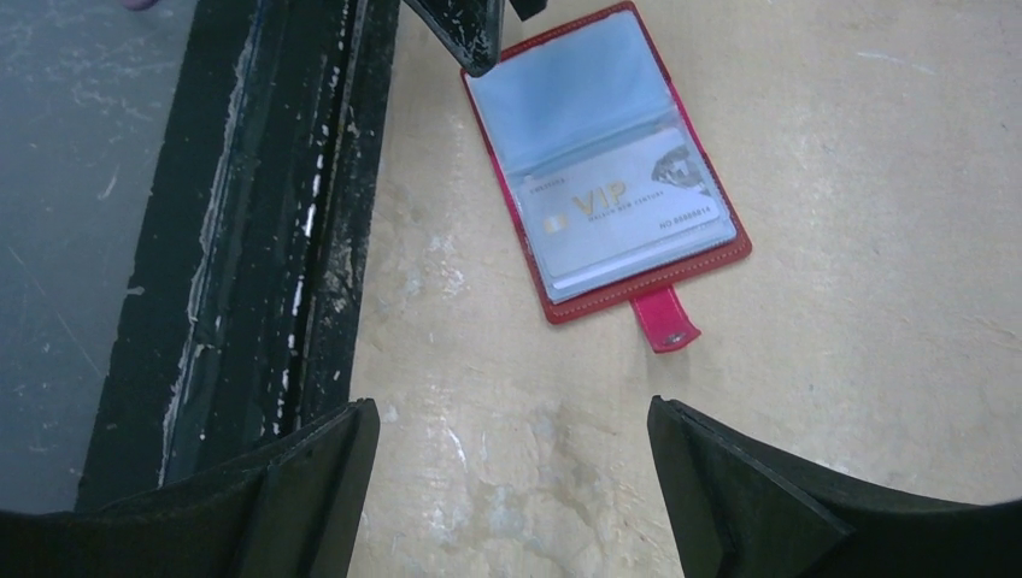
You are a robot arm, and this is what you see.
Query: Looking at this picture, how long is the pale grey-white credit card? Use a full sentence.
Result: The estimated length of the pale grey-white credit card is 0.093 m.
